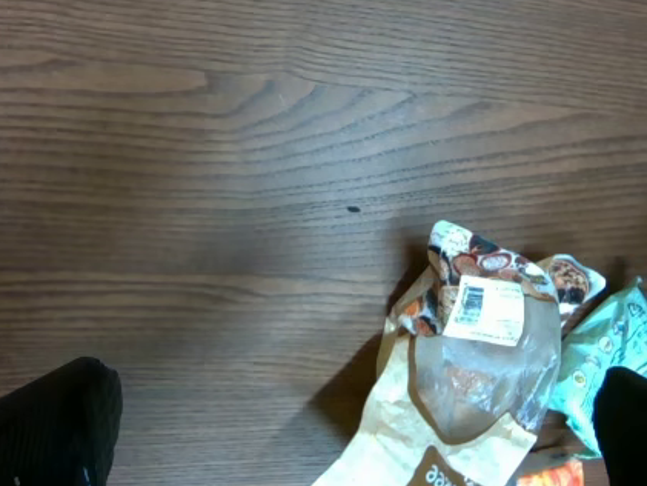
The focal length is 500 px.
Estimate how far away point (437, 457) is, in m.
0.29
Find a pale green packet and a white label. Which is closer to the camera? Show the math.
Pale green packet: pixel (623, 336), depth ≈ 34.9 cm
White label: pixel (486, 319), depth ≈ 29.3 cm
Compare the depths: 29.3 < 34.9
Closer: white label
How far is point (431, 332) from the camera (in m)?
0.30
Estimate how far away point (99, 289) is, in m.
0.29
